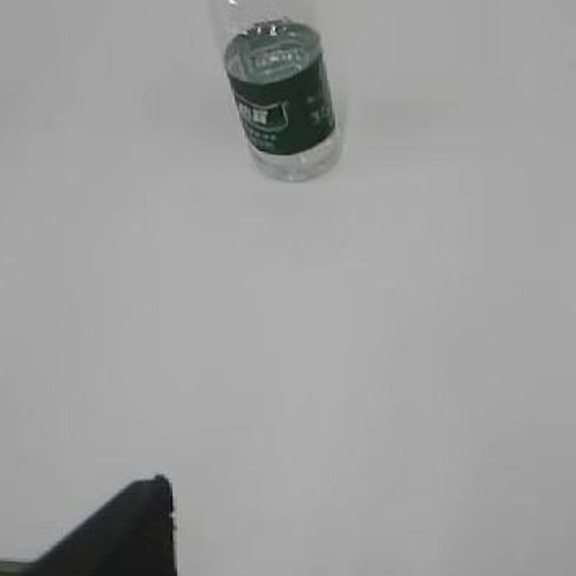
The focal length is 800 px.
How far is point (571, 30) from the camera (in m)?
0.585
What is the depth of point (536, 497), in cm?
37.4
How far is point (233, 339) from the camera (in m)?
0.440
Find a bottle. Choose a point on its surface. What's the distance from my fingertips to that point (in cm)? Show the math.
Where the fingertips would meet: at (377, 504), depth ≈ 12.1 cm
Bottle: at (280, 90), depth ≈ 46.4 cm
Forward = object depth - fingertip depth = 46.4 - 12.1 = 34.3 cm
Right of the fingertips ≈ -5.9 cm
Down from the fingertips ≈ -16.8 cm
Total distance = sqrt(forward^2 + right^2 + down^2) = sqrt(34.3^2 + (-5.9)^2 + (-16.8)^2) = 38.6 cm
